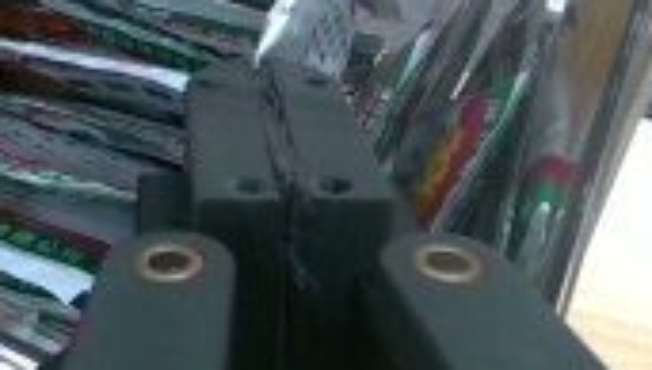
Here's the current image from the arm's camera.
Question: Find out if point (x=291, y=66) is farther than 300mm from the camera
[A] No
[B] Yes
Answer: A

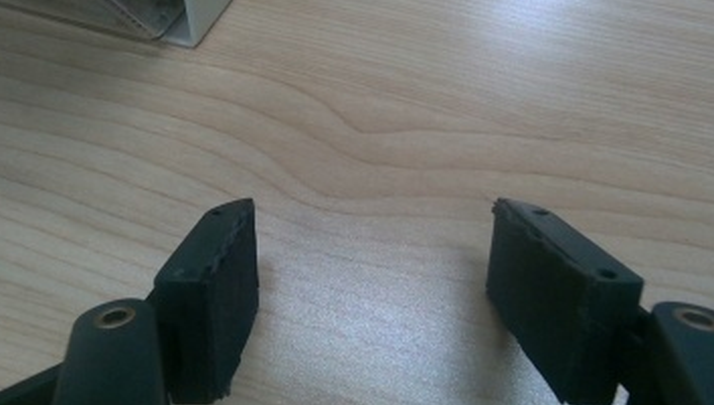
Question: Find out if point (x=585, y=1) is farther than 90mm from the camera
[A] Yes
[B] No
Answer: A

